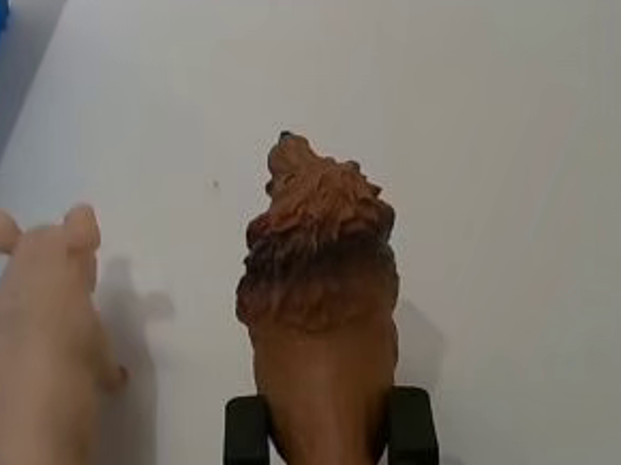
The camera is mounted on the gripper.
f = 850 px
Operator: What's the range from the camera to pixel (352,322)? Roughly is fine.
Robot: 6 inches
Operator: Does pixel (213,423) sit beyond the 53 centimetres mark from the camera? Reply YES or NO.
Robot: NO
